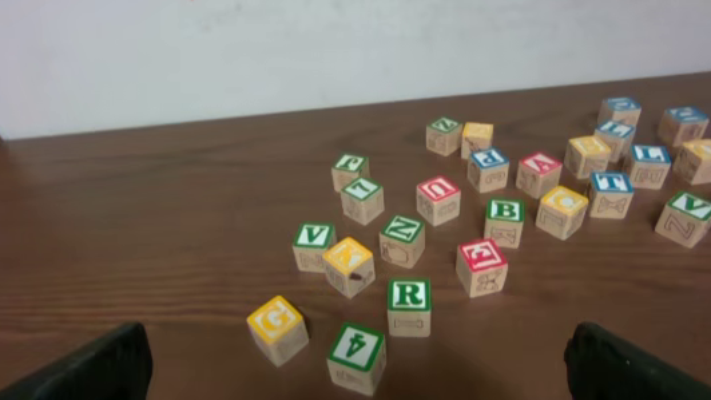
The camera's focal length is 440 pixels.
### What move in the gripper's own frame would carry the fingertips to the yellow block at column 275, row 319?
Left by 0.055 meters, down by 0.140 meters, forward by 0.164 meters.

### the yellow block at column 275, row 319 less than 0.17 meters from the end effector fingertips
No.

